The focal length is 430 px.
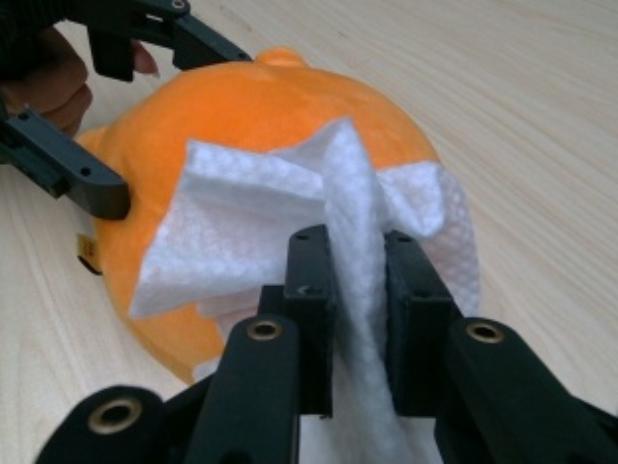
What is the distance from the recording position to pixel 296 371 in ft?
0.20

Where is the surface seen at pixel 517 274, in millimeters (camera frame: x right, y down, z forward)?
(98, 20, 201)

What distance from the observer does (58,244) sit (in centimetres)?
22.0

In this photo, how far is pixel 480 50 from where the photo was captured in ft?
1.07

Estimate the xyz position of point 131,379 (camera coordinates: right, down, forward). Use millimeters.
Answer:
(-72, 60, 175)

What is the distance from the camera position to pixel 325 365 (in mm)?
74

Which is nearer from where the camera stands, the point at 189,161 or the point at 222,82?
the point at 189,161

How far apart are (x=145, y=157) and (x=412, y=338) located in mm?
105

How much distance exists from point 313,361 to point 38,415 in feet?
0.49

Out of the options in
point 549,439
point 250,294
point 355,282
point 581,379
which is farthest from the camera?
point 581,379

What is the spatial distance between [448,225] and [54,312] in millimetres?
177

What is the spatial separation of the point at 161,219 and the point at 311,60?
23.7 centimetres

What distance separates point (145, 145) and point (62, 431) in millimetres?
105

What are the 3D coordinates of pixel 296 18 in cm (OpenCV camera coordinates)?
(-1.1, -18.4, 37.0)

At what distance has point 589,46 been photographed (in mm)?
326

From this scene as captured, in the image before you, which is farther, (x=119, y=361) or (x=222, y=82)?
(x=119, y=361)

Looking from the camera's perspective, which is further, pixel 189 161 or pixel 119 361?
pixel 119 361

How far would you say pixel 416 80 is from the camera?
0.30m

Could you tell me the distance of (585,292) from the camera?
0.638 feet

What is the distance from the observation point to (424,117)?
0.28 m

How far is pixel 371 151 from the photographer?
121 millimetres

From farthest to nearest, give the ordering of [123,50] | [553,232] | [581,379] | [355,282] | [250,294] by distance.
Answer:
[553,232] → [123,50] → [581,379] → [250,294] → [355,282]

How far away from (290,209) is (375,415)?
0.05m
